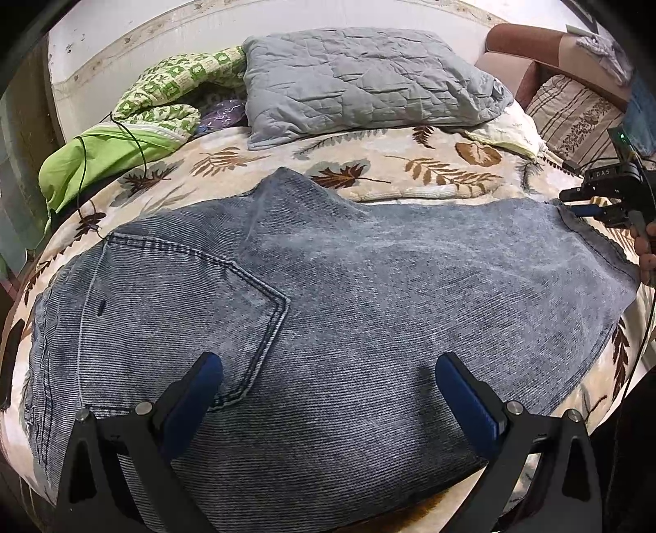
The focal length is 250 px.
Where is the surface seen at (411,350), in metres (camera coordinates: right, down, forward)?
(0.044, 0.035, 0.122)

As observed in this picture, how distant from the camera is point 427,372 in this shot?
0.11 metres

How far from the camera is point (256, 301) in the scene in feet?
0.47

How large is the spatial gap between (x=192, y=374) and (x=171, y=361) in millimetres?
39

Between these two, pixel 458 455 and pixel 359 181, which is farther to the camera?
pixel 359 181

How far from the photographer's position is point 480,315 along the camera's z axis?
0.13 metres

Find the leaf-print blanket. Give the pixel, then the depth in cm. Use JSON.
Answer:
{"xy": [369, 164], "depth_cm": 32.5}

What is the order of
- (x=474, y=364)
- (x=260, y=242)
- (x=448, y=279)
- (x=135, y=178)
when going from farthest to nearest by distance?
(x=135, y=178) → (x=260, y=242) → (x=448, y=279) → (x=474, y=364)

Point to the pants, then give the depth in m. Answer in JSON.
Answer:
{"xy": [320, 295], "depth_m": 0.144}

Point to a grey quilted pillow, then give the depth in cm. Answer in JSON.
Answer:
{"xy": [361, 78], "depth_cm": 38.3}

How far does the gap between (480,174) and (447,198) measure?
0.11m

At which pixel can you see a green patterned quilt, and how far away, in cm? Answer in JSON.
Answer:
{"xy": [164, 94], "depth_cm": 37.2}

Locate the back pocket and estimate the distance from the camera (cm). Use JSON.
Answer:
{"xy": [181, 304], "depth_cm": 12.9}

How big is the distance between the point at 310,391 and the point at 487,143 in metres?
0.61

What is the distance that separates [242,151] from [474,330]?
48.7 cm

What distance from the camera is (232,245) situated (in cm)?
17.1

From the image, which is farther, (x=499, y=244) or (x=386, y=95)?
(x=386, y=95)

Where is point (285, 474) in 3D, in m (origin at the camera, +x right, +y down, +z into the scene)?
(-0.017, 0.078, 0.079)

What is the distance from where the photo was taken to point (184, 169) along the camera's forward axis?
0.40m

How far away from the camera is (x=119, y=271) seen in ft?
0.38

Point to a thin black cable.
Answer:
[138,144]

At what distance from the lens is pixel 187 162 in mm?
419

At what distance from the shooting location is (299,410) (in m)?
0.10
